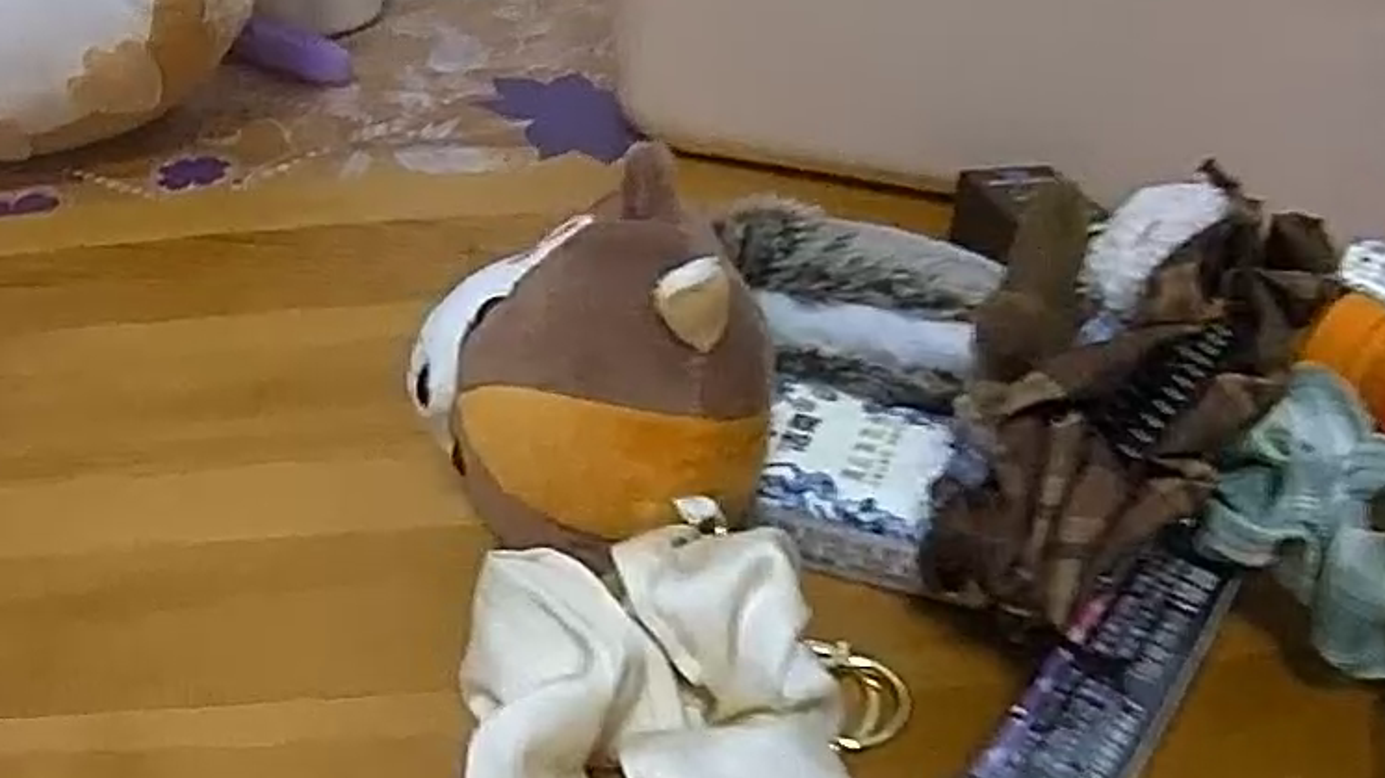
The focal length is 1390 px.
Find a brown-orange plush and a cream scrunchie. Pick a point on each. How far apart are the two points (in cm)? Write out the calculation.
Brown-orange plush: at (613, 387), depth ≈ 24.2 cm
Cream scrunchie: at (650, 739), depth ≈ 22.0 cm
Gap in the image plane ≈ 5.9 cm
Depth gap = 24.2 − 22.0 = 2.2 cm
Distance = √(gap in the image plane² + depth gap²) = √(5.9² + 2.2²) = 6.3 cm
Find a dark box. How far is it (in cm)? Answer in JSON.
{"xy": [1096, 721], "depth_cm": 23.0}
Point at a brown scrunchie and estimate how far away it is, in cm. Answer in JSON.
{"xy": [1114, 387], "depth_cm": 24.1}
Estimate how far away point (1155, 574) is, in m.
0.259
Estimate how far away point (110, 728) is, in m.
0.254
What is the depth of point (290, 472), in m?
0.315
